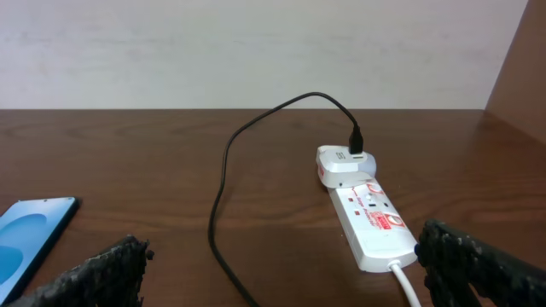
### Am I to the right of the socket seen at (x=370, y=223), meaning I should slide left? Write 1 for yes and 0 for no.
0

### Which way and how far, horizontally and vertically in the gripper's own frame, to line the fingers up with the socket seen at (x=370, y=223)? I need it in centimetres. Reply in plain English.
To line the gripper up with the socket seen at (x=370, y=223) in its own frame, it should move 10.6 cm to the right and 12.0 cm down.

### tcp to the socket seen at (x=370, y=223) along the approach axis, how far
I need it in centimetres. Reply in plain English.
Only counting the approach direction, the socket seen at (x=370, y=223) is forward of the fingertip plane by 16.4 cm.

